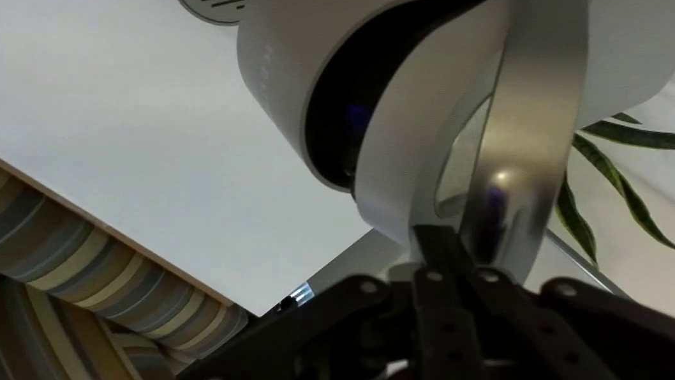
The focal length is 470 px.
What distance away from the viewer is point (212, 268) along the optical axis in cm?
67.0

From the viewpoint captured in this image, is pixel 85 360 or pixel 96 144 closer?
pixel 96 144

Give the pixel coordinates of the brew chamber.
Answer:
[347,100]

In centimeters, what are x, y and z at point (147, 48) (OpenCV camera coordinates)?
(-17.7, -13.1, 44.6)

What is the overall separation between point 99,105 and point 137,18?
9.2cm

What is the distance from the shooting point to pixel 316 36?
0.191 m

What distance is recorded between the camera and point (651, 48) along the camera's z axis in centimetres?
26.4

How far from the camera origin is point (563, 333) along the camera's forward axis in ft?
0.309

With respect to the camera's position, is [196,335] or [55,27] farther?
[196,335]

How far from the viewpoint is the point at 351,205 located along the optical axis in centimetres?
72.3

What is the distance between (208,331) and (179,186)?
36.2 centimetres

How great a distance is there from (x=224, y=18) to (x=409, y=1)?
31.0 centimetres

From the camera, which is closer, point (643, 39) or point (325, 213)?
point (643, 39)

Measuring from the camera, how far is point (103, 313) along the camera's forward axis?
703 mm

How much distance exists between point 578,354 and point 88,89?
0.467m

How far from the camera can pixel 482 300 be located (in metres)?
0.115

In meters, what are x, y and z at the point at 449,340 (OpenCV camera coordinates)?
(0.022, 0.030, 0.091)

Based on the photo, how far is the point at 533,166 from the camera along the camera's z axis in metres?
0.142
